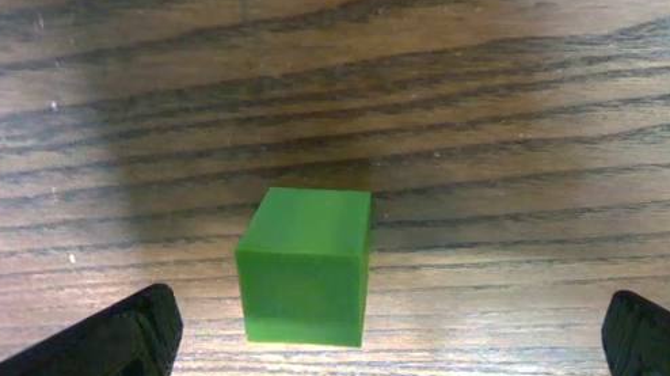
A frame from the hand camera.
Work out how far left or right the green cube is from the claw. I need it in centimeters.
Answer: left: 1.7 cm
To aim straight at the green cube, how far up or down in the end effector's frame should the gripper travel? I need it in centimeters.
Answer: up: 1.7 cm
